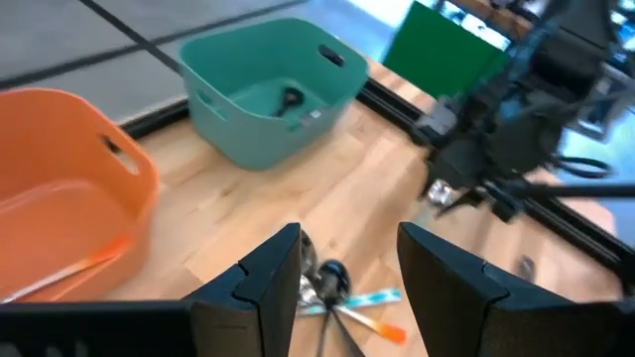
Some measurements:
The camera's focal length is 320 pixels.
Am I to the right of the orange bin @ x=77, y=187, meaning I should slide left? True or false?

true

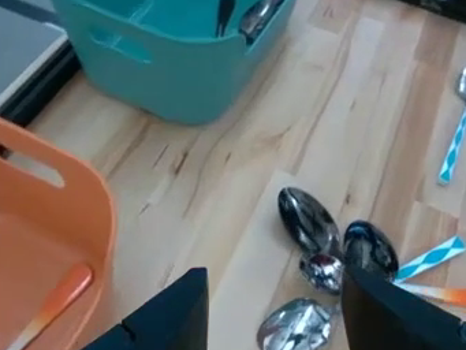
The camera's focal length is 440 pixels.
Am I to the right of the teal-and-white patterned handle @ x=447, y=167, meaning I should slide left? True or false?

false

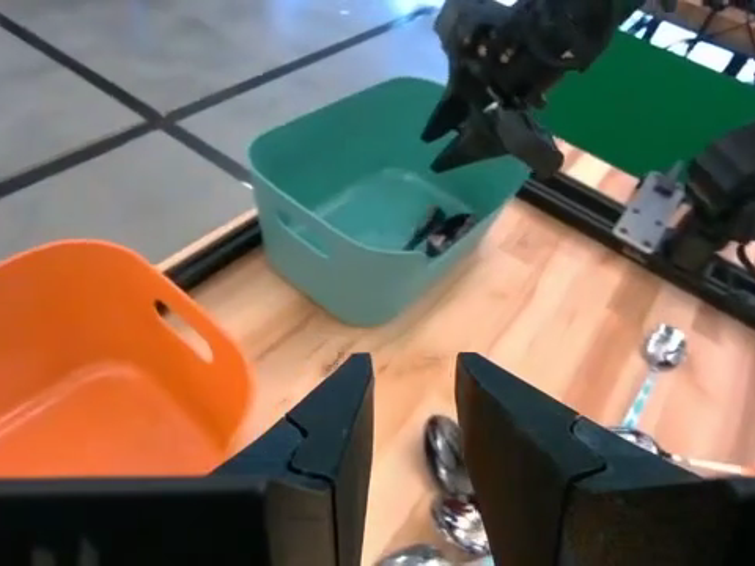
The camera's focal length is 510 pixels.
Am I to the right of the orange bin @ x=36, y=378, meaning I should slide left? True or false?

true

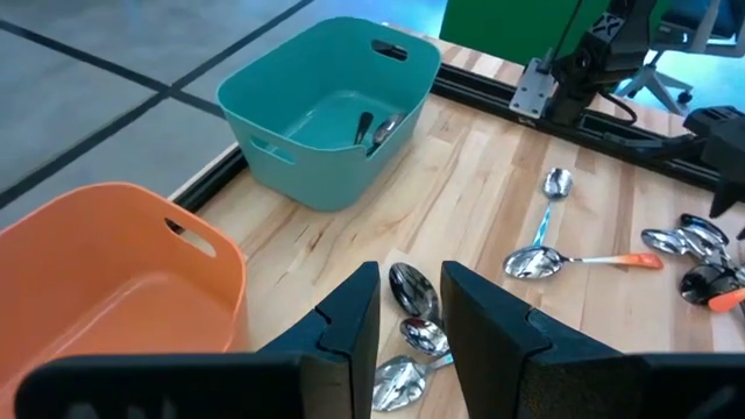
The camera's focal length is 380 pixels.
Am I to the right of the orange bin @ x=114, y=289, meaning I should slide left? True or false?

true

